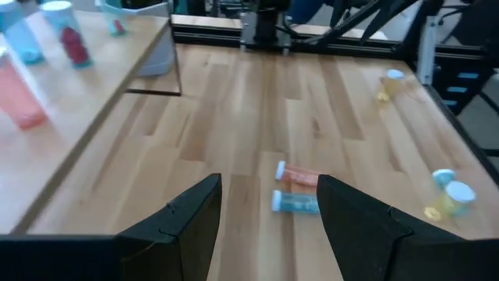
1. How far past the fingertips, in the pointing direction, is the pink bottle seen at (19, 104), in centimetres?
Around 10.0 cm.
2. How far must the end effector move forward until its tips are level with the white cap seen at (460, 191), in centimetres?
Around 16.2 cm.
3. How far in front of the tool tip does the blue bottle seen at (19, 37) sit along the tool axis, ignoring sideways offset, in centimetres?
Around 18.7 cm.
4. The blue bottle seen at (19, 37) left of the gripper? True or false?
True.
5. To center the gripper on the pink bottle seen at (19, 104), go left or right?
Left.
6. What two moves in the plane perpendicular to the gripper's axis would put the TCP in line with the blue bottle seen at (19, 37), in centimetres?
25.3 cm to the left and 6.9 cm up.
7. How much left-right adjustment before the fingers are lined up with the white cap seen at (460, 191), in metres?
0.237 m to the right.
